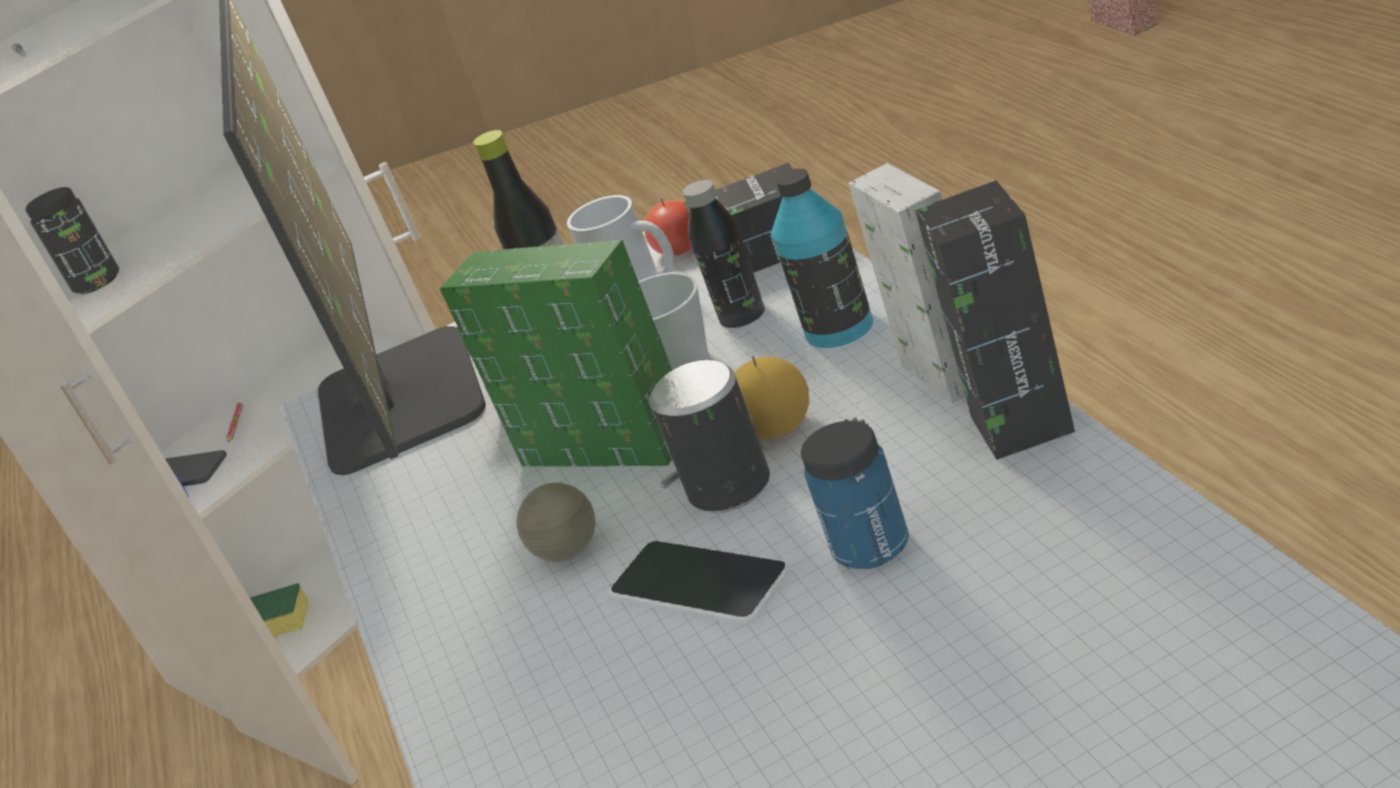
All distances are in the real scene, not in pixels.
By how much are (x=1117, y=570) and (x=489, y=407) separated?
70.8cm

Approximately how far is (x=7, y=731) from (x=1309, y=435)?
203.5 centimetres

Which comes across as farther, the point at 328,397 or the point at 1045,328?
the point at 328,397

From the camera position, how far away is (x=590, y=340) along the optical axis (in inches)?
52.93

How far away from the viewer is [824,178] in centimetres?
326.8

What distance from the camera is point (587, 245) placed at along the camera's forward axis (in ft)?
4.44

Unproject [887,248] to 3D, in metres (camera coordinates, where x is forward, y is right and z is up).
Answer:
(1.309, 0.156, 0.121)

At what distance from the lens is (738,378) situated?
1.36 metres

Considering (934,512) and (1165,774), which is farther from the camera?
(934,512)

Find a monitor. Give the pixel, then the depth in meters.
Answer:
(329,279), 1.452 meters

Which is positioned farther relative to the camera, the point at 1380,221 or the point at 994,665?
the point at 1380,221

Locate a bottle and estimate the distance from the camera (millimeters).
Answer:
(819, 265), 1434 millimeters

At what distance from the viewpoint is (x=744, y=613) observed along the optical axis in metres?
1.19

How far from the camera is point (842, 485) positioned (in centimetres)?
115.2

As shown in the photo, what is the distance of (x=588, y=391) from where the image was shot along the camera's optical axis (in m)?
1.38

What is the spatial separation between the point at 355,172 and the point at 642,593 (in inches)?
38.87

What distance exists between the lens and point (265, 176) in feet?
4.30

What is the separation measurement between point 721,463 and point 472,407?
0.39 metres

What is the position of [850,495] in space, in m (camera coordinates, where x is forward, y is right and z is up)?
(1.155, 0.111, -0.075)
